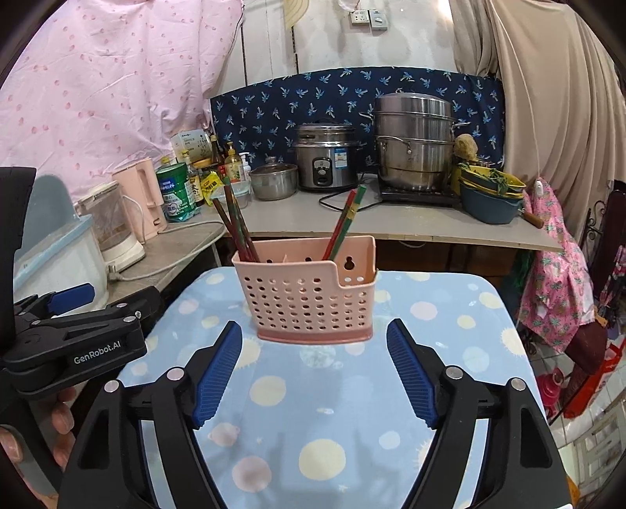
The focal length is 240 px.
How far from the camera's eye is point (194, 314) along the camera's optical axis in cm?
43.2

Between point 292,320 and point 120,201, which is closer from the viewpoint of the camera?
point 292,320

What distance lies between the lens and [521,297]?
664 millimetres

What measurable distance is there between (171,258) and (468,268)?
883mm

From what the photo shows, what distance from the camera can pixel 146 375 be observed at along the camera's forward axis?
0.999ft

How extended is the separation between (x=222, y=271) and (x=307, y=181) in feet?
1.61

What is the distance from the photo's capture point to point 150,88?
62.2 centimetres

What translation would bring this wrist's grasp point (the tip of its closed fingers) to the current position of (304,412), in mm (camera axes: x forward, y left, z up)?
(133, 14, -150)

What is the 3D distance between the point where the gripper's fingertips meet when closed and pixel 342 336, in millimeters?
238

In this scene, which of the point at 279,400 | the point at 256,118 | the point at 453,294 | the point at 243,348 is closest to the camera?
the point at 279,400

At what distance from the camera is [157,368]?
1.050ft

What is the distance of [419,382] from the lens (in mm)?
76

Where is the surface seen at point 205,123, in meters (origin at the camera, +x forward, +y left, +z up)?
(1.048, 0.584, 0.746)

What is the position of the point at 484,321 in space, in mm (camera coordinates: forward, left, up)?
(340, -297, -102)

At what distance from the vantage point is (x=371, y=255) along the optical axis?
12.97 inches

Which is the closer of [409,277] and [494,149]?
[409,277]

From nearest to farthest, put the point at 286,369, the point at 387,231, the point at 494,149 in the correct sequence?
the point at 286,369 → the point at 387,231 → the point at 494,149

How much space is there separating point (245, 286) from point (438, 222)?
559 mm

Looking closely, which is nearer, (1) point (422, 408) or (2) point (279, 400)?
(1) point (422, 408)

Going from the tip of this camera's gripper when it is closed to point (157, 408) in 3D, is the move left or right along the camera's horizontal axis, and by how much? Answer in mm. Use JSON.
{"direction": "left", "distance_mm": 51}

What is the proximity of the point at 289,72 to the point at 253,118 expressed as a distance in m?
0.31

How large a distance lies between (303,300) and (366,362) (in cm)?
12.7

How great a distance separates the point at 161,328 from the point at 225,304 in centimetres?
14.6

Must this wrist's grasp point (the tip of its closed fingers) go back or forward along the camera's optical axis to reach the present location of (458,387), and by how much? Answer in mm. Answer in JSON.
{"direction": "back", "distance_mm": 65}

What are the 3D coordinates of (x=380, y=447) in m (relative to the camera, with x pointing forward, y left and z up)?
(0.209, -0.075, -0.209)

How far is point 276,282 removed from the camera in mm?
307

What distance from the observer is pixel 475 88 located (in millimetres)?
678
